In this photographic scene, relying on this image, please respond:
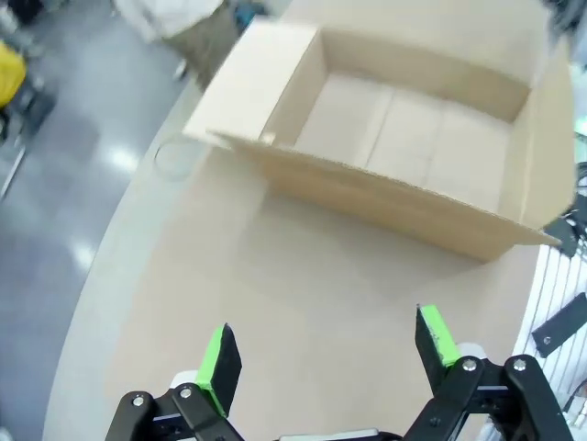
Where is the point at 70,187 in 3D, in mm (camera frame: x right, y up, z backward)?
(-1503, 242, -1903)

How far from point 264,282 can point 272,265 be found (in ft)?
0.090

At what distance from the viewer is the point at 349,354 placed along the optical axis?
429mm

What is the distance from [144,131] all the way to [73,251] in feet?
2.825

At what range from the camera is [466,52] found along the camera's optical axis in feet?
1.320

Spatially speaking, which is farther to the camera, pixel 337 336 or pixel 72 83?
pixel 72 83

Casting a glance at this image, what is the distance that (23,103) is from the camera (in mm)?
2025

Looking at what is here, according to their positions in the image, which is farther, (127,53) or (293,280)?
(127,53)

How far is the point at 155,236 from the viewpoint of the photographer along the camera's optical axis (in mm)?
1610

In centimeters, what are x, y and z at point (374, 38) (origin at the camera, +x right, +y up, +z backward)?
(12.9, 28.7, -44.8)

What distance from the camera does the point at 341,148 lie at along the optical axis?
0.523m

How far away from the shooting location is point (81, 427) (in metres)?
1.350

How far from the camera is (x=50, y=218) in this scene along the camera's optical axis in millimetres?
1875

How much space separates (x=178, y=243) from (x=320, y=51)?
1.316 feet

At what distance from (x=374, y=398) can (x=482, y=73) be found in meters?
0.497

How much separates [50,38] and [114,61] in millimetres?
1916

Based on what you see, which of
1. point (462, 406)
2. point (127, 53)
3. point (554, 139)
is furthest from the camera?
point (127, 53)

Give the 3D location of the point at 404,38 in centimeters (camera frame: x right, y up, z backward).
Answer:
(17.2, 28.3, -43.3)

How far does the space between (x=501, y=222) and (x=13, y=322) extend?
107.06 inches

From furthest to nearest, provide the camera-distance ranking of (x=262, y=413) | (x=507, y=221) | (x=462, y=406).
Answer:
(x=262, y=413)
(x=507, y=221)
(x=462, y=406)

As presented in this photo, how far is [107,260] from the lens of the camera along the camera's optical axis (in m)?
1.638

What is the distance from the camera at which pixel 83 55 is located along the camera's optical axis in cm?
242.6

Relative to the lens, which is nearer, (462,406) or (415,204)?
(462,406)
